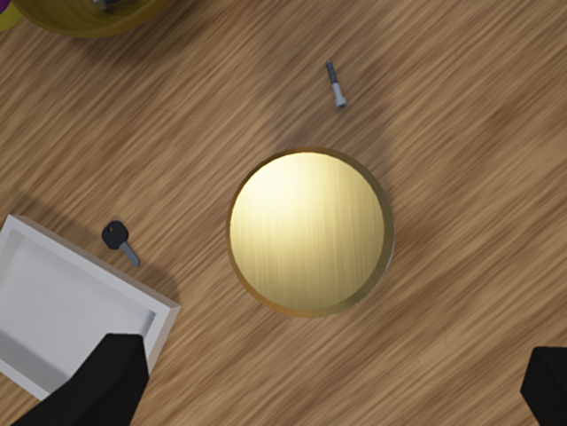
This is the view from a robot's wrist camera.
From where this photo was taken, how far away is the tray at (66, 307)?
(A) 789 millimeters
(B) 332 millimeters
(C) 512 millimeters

(B)

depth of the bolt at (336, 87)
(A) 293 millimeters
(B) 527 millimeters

(A)

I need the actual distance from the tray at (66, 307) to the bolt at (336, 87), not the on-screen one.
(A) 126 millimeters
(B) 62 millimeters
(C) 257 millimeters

(C)

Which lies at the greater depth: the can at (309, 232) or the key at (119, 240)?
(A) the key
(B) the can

(A)

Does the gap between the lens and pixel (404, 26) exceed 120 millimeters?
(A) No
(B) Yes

(B)

